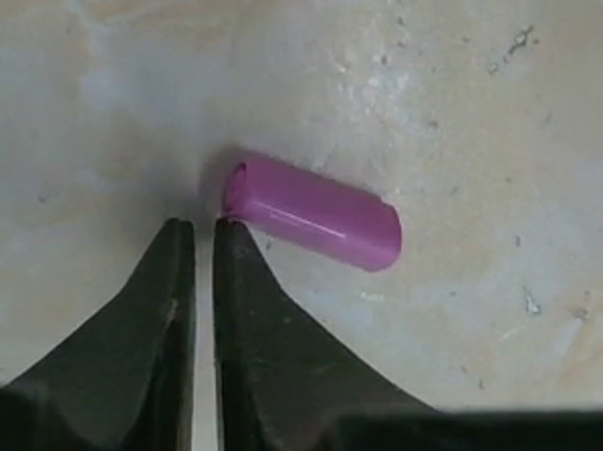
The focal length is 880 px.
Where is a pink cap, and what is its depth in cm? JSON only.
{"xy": [317, 212], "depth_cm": 15.1}
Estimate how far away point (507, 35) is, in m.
0.15
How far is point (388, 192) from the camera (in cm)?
15.9
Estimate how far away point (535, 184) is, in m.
0.16
